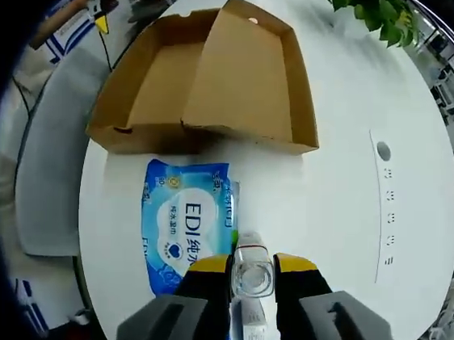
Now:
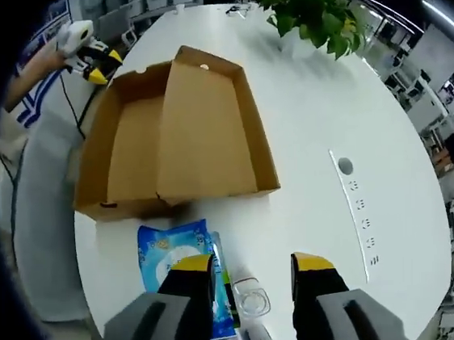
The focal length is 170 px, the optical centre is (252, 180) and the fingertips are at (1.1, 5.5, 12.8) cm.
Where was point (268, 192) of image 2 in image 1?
[303, 151]
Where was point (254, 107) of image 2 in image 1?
[301, 64]
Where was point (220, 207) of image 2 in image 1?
[248, 156]
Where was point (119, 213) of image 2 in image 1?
[134, 143]
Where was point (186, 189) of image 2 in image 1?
[215, 120]
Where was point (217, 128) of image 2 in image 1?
[260, 75]
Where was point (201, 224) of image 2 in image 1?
[222, 168]
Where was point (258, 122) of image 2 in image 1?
[305, 79]
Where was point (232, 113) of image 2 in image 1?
[276, 68]
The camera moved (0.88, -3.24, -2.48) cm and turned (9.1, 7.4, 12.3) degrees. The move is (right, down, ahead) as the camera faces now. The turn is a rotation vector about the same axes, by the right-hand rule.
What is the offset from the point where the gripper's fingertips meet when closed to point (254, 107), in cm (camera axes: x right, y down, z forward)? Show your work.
In image 1: (301, 64)
Lens distortion: too large to triangulate
Depth: about 29.4 cm
Right of the camera: about 0.2 cm
Down from the camera: about -13.6 cm
Offset = (right, down, depth) - fingertips = (0.2, -13.6, 29.4) - (1.1, 5.5, 12.8) = (-0.9, -19.1, 16.6) cm
Between the fingers? no
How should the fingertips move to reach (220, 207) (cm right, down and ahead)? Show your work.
In image 1: (248, 156)
Lens distortion: small
Corrected for the turn = (248, 156) rotated by (-9.1, -7.4, -12.3) degrees = (224, 187)
Shift in y = 187 - 207 = -20 px
Pixels from centre = 187 - 180 = 7 px
Depth = (focal length * move down - pixels from centre * move ahead) / shift = (170 * (-3.24) - 7 * (-2.48)) / (-20) = (-550.8 - (-17.36)) / (-20) = -533.44 / (-20) = 26.7 cm
Right of the camera: about -5.1 cm
Down from the camera: about 4.4 cm
Offset = (right, down, depth) - fingertips = (-5.1, 4.4, 26.7) - (1.1, 5.5, 12.8) = (-6.2, -1.1, 13.9) cm
Between the fingers? no
